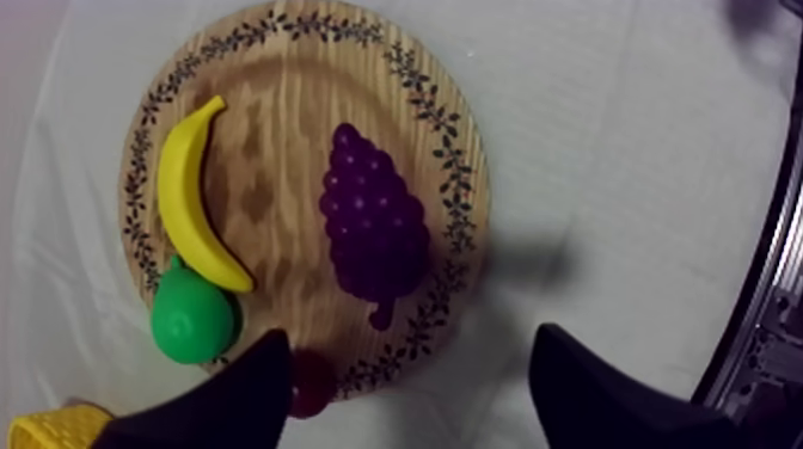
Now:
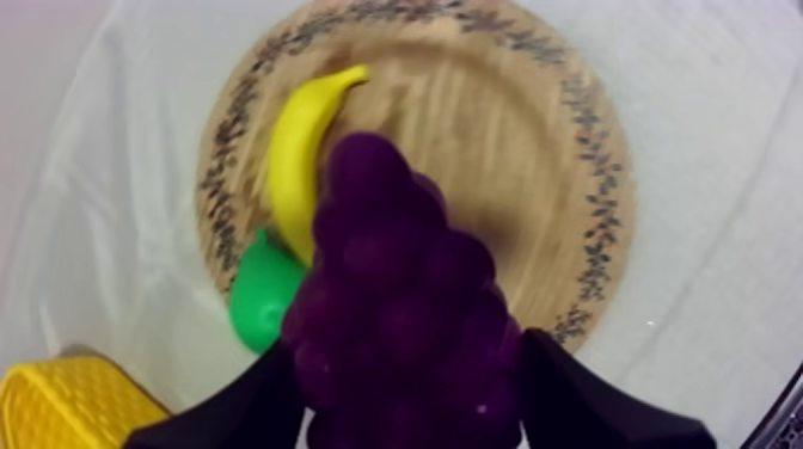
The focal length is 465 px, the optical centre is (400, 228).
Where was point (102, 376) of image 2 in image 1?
[86, 416]
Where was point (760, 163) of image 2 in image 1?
[624, 67]
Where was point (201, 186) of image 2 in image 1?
[125, 232]
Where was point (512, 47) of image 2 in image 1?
[335, 38]
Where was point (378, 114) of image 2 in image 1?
[241, 132]
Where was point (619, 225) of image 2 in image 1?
[472, 170]
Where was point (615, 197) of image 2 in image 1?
[460, 145]
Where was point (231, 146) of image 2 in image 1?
[139, 192]
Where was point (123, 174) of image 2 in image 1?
[71, 239]
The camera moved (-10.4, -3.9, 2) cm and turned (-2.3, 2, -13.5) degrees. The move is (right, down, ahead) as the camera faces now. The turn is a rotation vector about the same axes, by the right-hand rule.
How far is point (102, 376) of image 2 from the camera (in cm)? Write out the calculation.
Match in image 1: (86, 416)
Lens distortion: too large to triangulate
Depth ~ 35.6 cm
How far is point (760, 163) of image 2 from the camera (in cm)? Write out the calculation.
Match in image 1: (624, 67)
Lens distortion: too large to triangulate
Depth ~ 28.0 cm
